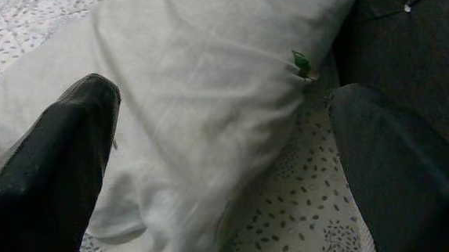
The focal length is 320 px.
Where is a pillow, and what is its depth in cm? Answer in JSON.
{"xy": [199, 52], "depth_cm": 35.5}
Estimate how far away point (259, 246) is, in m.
0.38
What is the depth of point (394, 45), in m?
0.45
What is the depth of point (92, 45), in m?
0.36
